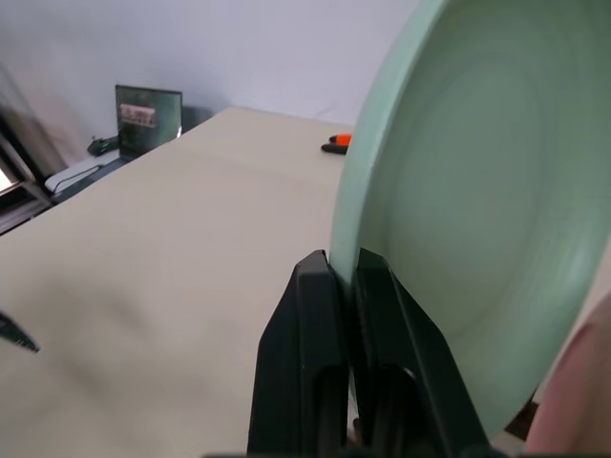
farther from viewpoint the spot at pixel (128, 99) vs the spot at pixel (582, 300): the spot at pixel (128, 99)
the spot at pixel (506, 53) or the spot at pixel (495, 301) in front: the spot at pixel (506, 53)
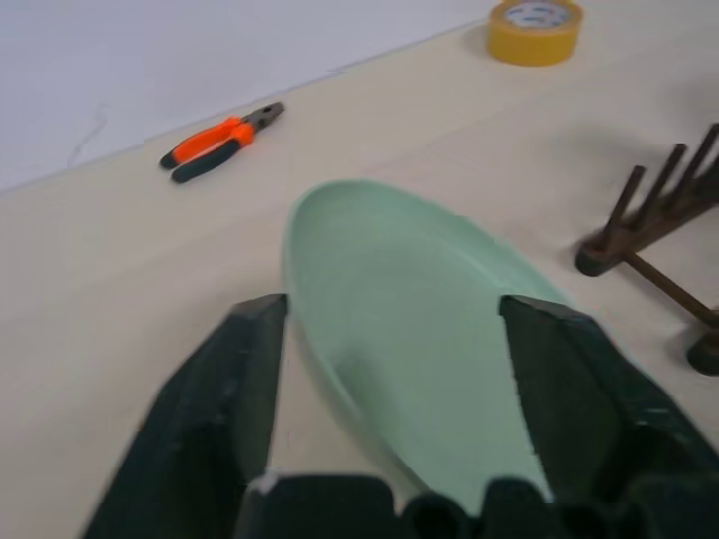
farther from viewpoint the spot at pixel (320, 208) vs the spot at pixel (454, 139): the spot at pixel (454, 139)
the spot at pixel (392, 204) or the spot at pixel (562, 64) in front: the spot at pixel (392, 204)
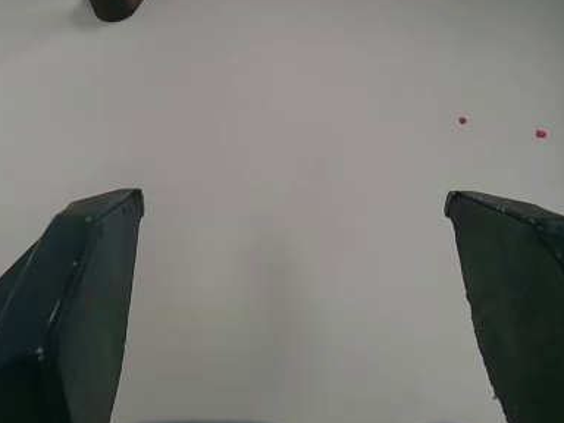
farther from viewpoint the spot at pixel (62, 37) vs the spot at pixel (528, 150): the spot at pixel (62, 37)
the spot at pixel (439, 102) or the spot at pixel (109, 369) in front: the spot at pixel (109, 369)
